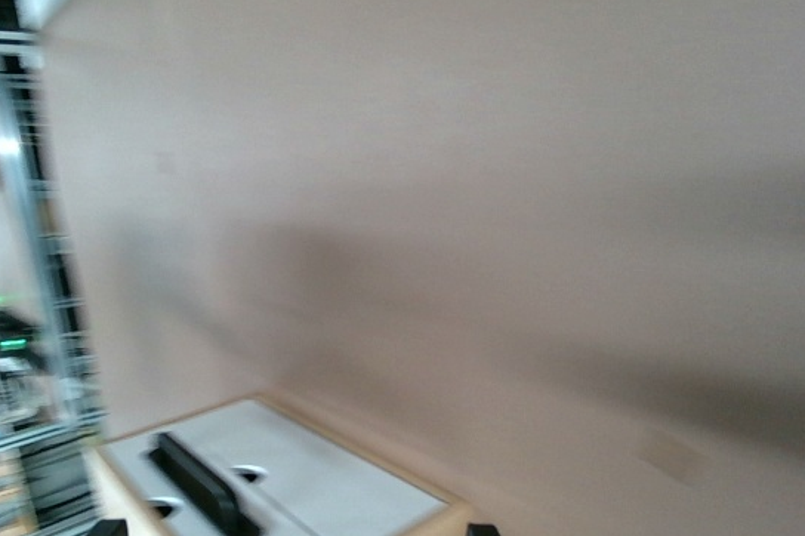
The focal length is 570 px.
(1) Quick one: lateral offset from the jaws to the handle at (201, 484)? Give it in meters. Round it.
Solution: 0.10m left
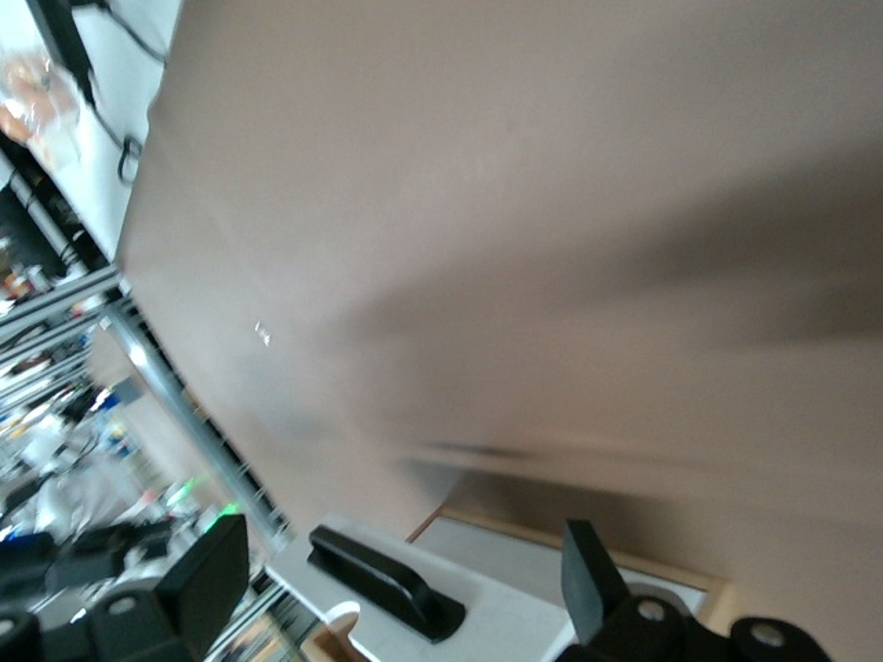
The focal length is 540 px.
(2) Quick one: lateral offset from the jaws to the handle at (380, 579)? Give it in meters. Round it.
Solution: 0.03m left
